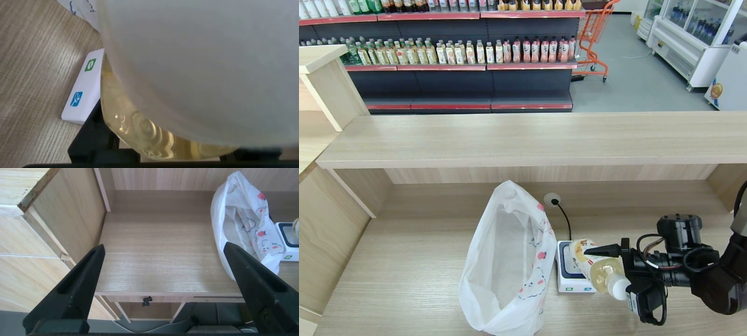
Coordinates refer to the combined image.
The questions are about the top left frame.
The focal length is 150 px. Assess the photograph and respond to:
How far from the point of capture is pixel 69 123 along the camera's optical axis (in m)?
0.188

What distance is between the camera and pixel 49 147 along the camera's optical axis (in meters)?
0.170

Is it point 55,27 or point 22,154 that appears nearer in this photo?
point 22,154

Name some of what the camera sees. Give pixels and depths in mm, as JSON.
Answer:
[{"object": "wooden counter", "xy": [32, 70], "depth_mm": 167}, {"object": "scanner", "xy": [86, 91], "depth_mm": 169}]

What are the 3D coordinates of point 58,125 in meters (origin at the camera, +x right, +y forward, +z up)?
(-0.107, 0.179, -0.050)

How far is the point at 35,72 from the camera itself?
16.9 centimetres

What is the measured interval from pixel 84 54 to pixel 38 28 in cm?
5.7

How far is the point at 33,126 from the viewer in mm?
162

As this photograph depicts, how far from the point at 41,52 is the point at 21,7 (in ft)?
0.166

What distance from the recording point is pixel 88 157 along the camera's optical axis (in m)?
0.067

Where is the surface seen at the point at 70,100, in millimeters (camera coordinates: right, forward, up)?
(-91, 177, -20)

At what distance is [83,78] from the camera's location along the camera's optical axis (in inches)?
7.20

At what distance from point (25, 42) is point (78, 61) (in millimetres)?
57

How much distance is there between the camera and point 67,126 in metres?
0.186

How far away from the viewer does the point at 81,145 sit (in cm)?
7.1

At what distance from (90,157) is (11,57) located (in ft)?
0.514

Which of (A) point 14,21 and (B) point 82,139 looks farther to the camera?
(A) point 14,21
